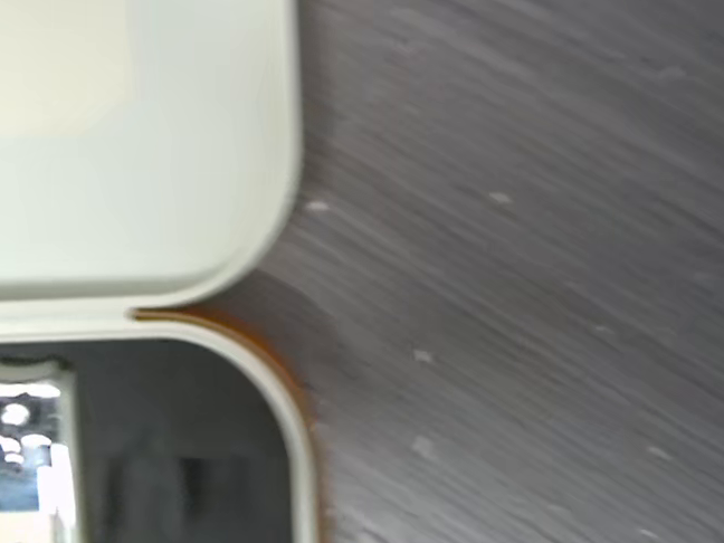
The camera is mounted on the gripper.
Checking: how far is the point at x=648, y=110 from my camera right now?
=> I'd estimate 15.6 centimeters.
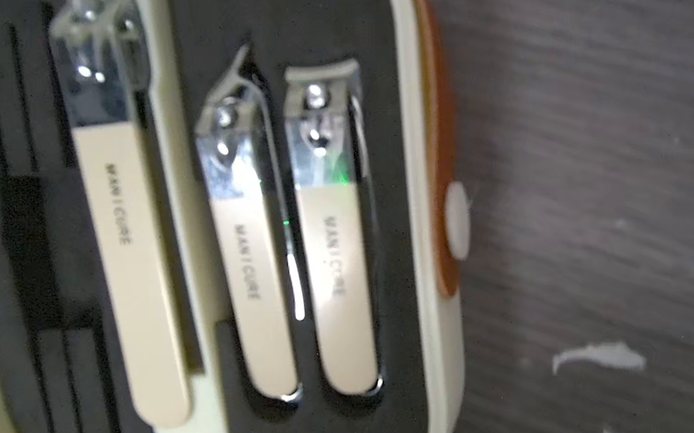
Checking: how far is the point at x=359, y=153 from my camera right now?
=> I'd estimate 7.9 centimeters.
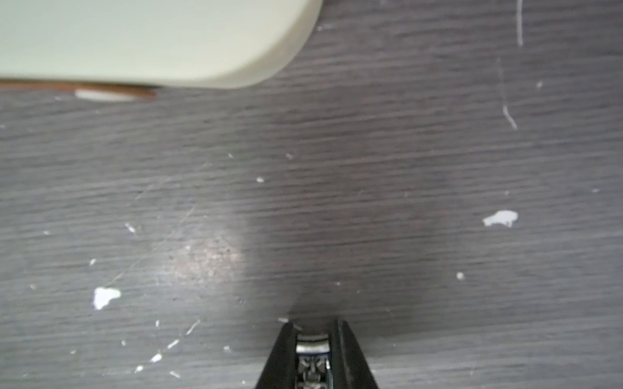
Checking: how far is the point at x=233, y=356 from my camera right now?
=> I'd estimate 10.5 centimeters.
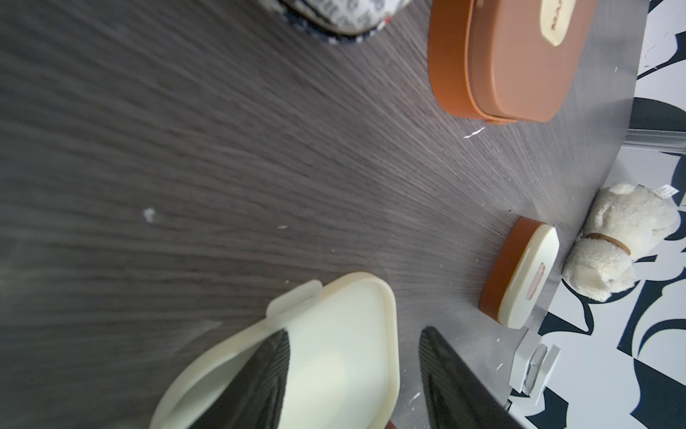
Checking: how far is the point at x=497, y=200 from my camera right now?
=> I'd estimate 20.0 centimeters.
